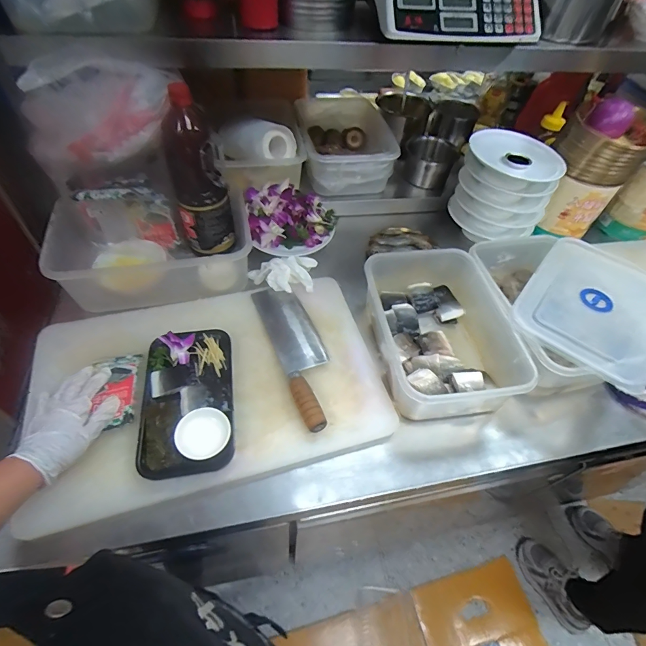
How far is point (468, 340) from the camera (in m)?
0.623
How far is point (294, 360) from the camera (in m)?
0.647
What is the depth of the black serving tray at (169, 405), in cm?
58.1
